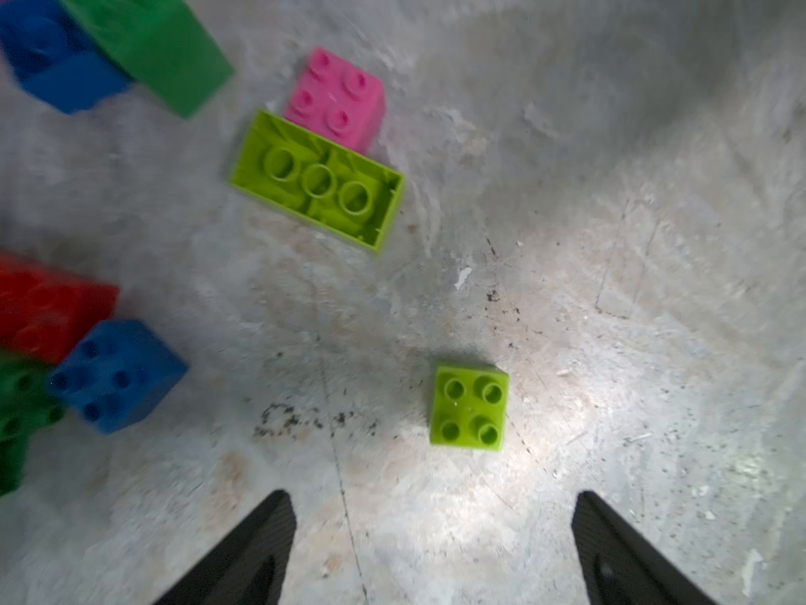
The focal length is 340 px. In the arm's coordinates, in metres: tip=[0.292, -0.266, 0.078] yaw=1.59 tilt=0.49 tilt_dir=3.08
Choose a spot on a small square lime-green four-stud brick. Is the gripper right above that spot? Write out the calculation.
Small square lime-green four-stud brick: at (471, 389)
Spot straight below the gripper: (429, 438)
Offset right in the image ≈ 0.018 m
Offset up in the image ≈ 0.019 m
Image right, in the arm's axes = (cos(yaw), sin(yaw)) = (cos(1.59), sin(1.59)) = (-0.019, 1.000)
Image up, in the arm's axes = (-sin(yaw), cos(yaw)) = (-1.000, -0.019)
Move = offset right × image right + offset up × image up = 0.018 × (-0.019, 1.000) + 0.019 × (-1.000, -0.019) = (-0.019, 0.018) m
New position = tip + move = (0.292, -0.266) + (-0.019, 0.018) = (0.273, -0.248) m
Distance to move = √((-0.019)² + 0.018²) = 0.026 m
Lined up (within 0.02 m)? 0.026 ≥ 0.02, so no
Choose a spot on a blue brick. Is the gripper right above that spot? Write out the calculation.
Blue brick: at (115, 376)
Spot straight below the gripper: (429, 438)
Offset right in the image ≈ -0.127 m
Offset up in the image ≈ 0.025 m
Image right, in the arm's axes = (cos(yaw), sin(yaw)) = (cos(1.59), sin(1.59)) = (-0.019, 1.000)
Image up, in the arm's axes = (-sin(yaw), cos(yaw)) = (-1.000, -0.019)
Move = offset right × image right + offset up × image up = -0.127 × (-0.019, 1.000) + 0.025 × (-1.000, -0.019) = (-0.023, -0.127) m
New position = tip + move = (0.292, -0.266) + (-0.023, -0.127) = (0.269, -0.393) m
Distance to move = √((-0.023)² + (-0.127)²) = 0.129 m
Lined up (within 0.02 m)? 0.129 ≥ 0.02, so no
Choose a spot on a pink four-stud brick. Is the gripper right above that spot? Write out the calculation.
Pink four-stud brick: at (337, 106)
Spot straight below the gripper: (429, 438)
Offset right in the image ≈ -0.039 m
Offset up in the image ≈ 0.133 m
Image right, in the arm's axes = (cos(yaw), sin(yaw)) = (cos(1.59), sin(1.59)) = (-0.019, 1.000)
Image up, in the arm's axes = (-sin(yaw), cos(yaw)) = (-1.000, -0.019)
Move = offset right × image right + offset up × image up = -0.039 × (-0.019, 1.000) + 0.133 × (-1.000, -0.019) = (-0.132, -0.042) m
New position = tip + move = (0.292, -0.266) + (-0.132, -0.042) = (0.160, -0.308) m
Distance to move = √((-0.132)² + (-0.042)²) = 0.139 m
Lined up (within 0.02 m)? 0.139 ≥ 0.02, so no
